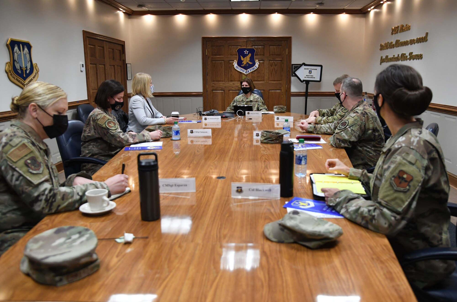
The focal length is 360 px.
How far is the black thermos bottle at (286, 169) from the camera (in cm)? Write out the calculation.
Edge pixels: (287, 141), (285, 197)
Physical size ≈ 25.8 cm
Apparent size = √((287 − 285)² + (197 − 141)²) = 56 px
Depth = focal length × physical size ÷ apparent size = 360 × 25.8 ÷ 56 = 165.9 cm
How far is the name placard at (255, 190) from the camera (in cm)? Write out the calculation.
Edge pixels: (231, 190), (280, 191)
Physical size ≈ 22.7 cm
Apparent size = √((280 − 231)² + (191 − 190)²) = 49 px
Depth = focal length × physical size ÷ apparent size = 360 × 22.7 ÷ 49 = 166.8 cm
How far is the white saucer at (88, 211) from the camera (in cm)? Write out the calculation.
Edge pixels: (79, 209), (115, 206)
Physical size ≈ 15.6 cm
Apparent size = √((115 − 79)² + (209 − 206)²) = 36 px
Depth = focal length × physical size ÷ apparent size = 360 × 15.6 ÷ 36 = 156.0 cm
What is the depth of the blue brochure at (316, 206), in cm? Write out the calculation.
Edge pixels: (282, 206), (343, 217)
Physical size ≈ 27.3 cm
Apparent size = √((343 − 282)² + (217 − 206)²) = 62 px
Depth = focal length × physical size ÷ apparent size = 360 × 27.3 ÷ 62 = 158.5 cm
